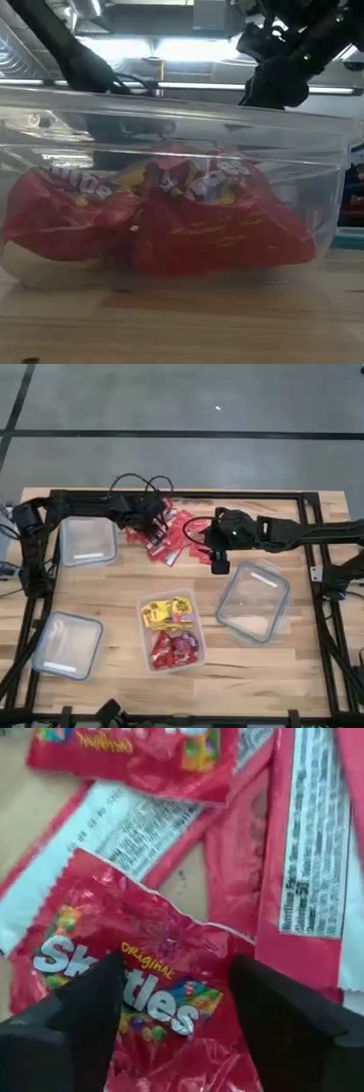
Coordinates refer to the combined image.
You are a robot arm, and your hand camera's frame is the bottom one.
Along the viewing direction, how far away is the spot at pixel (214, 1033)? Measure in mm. 113 mm
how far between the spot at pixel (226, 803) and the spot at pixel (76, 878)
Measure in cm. 5.7 cm
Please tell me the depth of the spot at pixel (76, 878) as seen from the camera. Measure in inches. 4.5 in
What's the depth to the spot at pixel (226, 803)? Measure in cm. 10.3 cm
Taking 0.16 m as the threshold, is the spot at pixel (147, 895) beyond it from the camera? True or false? false
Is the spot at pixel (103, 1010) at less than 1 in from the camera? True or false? false
